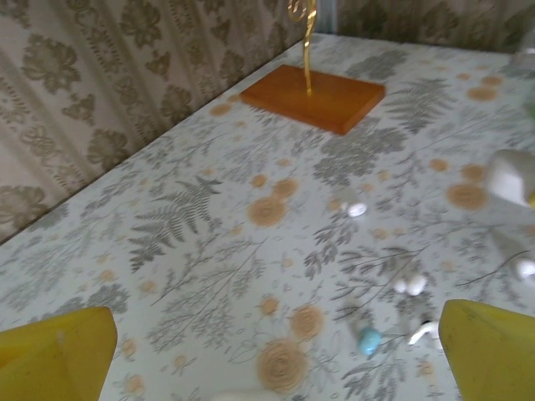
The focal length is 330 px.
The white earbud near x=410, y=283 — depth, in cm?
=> Approximately 28.4 cm.
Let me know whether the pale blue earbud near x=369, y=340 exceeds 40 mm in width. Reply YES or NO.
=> NO
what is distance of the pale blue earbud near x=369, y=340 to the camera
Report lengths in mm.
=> Approximately 254 mm.
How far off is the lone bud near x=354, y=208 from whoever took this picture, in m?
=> Maybe 0.350 m.
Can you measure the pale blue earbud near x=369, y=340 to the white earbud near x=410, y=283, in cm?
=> 6.6 cm or so.
